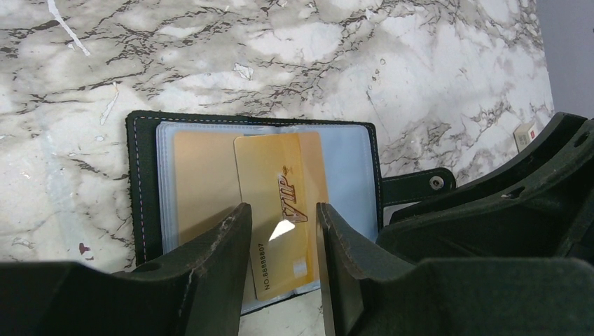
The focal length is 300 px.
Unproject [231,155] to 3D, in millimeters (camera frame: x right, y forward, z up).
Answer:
(-34, 152, 8)

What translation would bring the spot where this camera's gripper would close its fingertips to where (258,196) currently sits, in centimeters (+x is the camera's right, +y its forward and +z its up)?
(-1.4, 0.8, 0.6)

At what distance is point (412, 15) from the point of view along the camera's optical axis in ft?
0.86

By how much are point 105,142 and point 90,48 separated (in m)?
0.04

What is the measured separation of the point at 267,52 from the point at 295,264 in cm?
12.3

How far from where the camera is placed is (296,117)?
0.612 feet

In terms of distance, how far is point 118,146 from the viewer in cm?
13.2

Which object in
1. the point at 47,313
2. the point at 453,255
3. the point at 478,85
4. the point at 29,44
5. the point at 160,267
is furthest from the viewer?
the point at 478,85

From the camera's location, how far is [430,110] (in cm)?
26.7

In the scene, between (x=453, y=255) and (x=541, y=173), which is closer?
(x=541, y=173)

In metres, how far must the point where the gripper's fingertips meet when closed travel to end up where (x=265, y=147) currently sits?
0.04

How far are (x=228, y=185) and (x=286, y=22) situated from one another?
11.0 cm

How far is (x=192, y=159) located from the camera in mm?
142

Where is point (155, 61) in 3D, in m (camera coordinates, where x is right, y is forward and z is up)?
(-0.069, 0.143, 0.052)

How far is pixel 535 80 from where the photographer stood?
16.33 inches

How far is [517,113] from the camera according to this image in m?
0.37

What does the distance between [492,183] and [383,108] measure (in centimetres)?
9.2

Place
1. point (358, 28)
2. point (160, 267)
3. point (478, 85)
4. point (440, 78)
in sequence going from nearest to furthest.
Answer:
point (160, 267) → point (358, 28) → point (440, 78) → point (478, 85)

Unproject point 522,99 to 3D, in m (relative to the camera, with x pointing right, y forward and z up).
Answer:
(0.287, 0.386, 0.093)

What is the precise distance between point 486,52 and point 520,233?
0.886 feet

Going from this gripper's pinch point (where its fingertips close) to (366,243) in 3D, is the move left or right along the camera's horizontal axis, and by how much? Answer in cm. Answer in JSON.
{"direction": "right", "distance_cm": 2.8}

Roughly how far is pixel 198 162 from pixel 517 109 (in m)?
0.40

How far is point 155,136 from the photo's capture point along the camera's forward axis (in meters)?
0.14

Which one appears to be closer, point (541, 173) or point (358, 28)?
point (541, 173)

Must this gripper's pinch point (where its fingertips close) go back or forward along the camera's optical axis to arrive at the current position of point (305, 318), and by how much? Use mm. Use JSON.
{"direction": "forward", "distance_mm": 32}

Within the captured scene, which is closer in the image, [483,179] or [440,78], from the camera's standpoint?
[483,179]

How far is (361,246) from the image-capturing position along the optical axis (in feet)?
0.30
